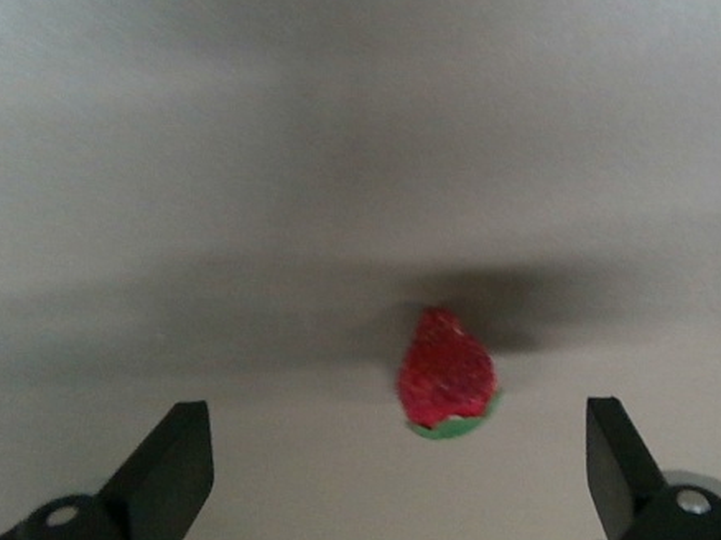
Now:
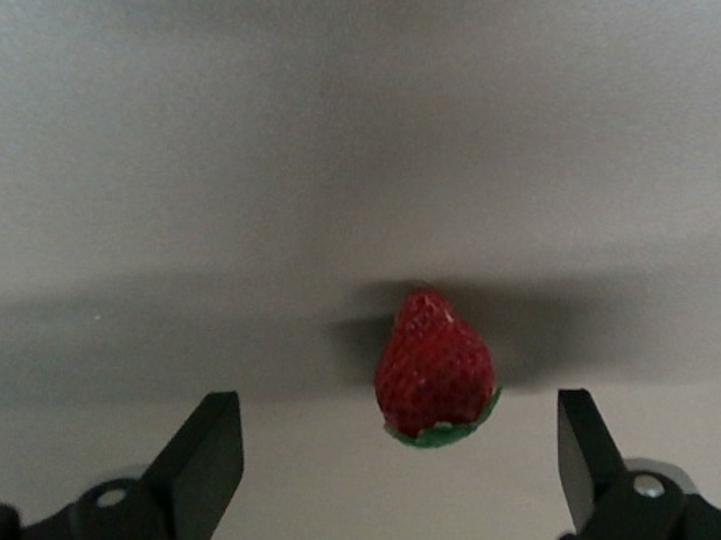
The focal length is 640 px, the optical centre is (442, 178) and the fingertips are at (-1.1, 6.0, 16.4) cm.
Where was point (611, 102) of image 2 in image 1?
[604, 106]
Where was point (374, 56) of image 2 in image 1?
[378, 77]
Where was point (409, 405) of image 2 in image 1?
[425, 403]
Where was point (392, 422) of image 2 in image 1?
[411, 416]
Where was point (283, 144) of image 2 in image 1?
[292, 156]
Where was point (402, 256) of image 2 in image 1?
[411, 247]
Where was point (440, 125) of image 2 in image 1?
[441, 133]
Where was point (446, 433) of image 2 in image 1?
[458, 425]
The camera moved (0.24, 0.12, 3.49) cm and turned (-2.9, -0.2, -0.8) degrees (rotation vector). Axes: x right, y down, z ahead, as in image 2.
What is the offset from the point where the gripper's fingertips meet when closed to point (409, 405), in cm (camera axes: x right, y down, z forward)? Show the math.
In image 1: (425, 403)
Lens distortion: small
Corrected for the turn = (425, 403) rotated by (2.9, 0.2, 0.8) degrees = (425, 367)
Parallax in y = 367 - 405 = -38 px
Pixels from centre = 367 - 178 = 189 px
Depth = (focal length · move down - pixels from centre · move ahead) / parallax = (640 · 0.12 - 189 · 3.49) / (-38) = (76.8 - 659.61) / (-38) = -582.81 / (-38) = 15.3 cm
Right of the camera = (x - centre x) · depth / focal length = (409 - 442) · 15.3 / 640 = -0.8 cm
Down from the camera = (y - centre y) · depth / focal length = (405 - 178) · 15.3 / 640 = 5.4 cm
From the fingertips = (right, down, depth) - fingertips = (-0.8, 5.4, 15.3) - (-1.1, 6.0, 16.4) = (0.3, -0.6, -1.1) cm
Between the fingers? yes
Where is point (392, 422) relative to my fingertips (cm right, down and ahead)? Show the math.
In image 1: (411, 416)
Lens distortion: small
Corrected for the turn = (411, 416) rotated by (2.9, 0.2, 0.8) degrees = (411, 379)
Parallax in y = 379 - 422 = -43 px
Pixels from centre = 379 - 178 = 201 px
Depth = (focal length · move down - pixels from centre · move ahead) / parallax = (640 · 0.12 - 201 · 3.49) / (-43) = (76.8 - 701.49) / (-43) = -624.69 / (-43) = 14.5 cm
Right of the camera = (x - centre x) · depth / focal length = (392 - 442) · 14.5 / 640 = -1.1 cm
Down from the camera = (y - centre y) · depth / focal length = (422 - 178) · 14.5 / 640 = 5.5 cm
From the fingertips = (right, down, depth) - fingertips = (-1.1, 5.5, 14.5) - (-1.1, 6.0, 16.4) = (0.0, -0.5, -1.9) cm
Between the fingers? yes
